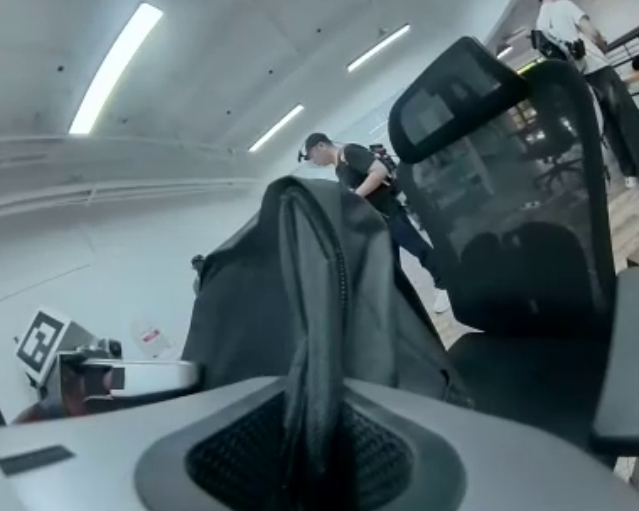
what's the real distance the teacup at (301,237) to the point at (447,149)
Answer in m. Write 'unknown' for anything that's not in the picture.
unknown
